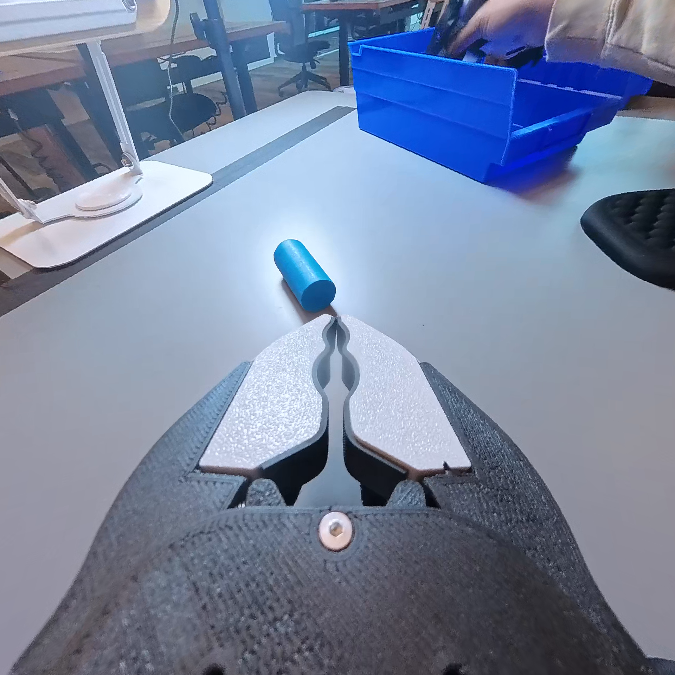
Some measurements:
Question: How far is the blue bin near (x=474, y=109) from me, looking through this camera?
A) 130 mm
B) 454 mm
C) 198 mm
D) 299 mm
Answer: D)

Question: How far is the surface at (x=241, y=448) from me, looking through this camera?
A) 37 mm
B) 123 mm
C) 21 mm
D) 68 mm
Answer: D)

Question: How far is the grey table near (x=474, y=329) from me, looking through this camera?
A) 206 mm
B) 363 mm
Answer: A)

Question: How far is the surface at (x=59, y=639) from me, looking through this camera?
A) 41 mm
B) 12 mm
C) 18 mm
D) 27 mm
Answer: A)

